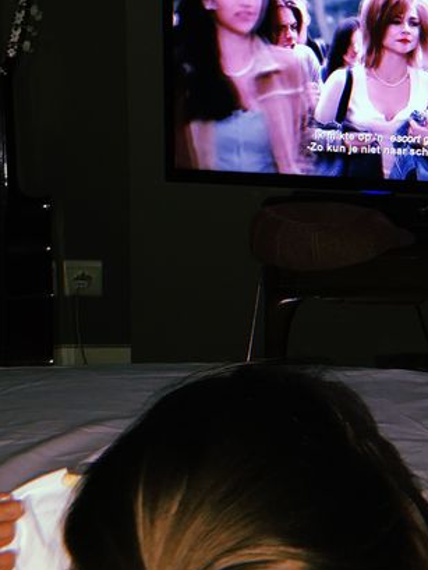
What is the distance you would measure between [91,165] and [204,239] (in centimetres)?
44

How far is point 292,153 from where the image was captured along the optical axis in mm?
2386

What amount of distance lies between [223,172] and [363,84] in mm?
425

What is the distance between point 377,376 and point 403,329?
1.16 meters

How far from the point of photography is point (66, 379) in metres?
1.49

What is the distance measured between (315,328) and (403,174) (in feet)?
1.79

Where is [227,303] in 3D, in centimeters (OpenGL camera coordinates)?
(4, -5, -263)

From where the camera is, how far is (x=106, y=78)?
2.69m

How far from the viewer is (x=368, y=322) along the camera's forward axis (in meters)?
2.63

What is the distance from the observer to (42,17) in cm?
264

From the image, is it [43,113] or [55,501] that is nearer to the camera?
[55,501]

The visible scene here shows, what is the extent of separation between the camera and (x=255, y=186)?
247cm

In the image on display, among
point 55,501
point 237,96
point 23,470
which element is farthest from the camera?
point 237,96

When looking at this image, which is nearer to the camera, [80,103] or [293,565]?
[293,565]

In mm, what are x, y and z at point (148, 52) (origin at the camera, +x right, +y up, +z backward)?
(-170, 600, -2438)

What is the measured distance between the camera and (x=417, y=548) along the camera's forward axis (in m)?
0.70

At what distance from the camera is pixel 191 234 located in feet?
8.48

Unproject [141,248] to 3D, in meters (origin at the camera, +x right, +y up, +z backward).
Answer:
(-0.19, 0.10, -2.61)

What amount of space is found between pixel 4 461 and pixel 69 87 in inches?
66.3

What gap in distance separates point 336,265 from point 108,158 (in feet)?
3.01

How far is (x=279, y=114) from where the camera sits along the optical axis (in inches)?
92.8

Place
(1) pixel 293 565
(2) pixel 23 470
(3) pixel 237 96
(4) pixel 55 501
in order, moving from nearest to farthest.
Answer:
1. (1) pixel 293 565
2. (4) pixel 55 501
3. (2) pixel 23 470
4. (3) pixel 237 96
